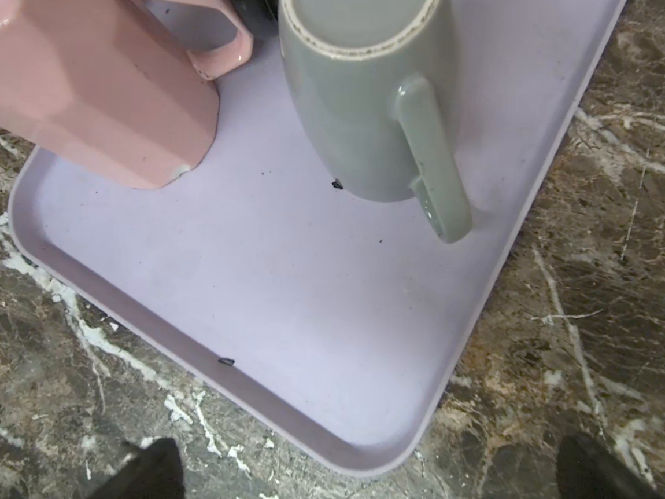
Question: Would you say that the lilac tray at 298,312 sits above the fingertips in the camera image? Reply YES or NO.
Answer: YES

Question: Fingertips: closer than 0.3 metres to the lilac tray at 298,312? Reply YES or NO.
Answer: YES

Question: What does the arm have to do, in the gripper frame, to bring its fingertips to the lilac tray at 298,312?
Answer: left 0.038 metres, down 0.042 metres, forward 0.109 metres

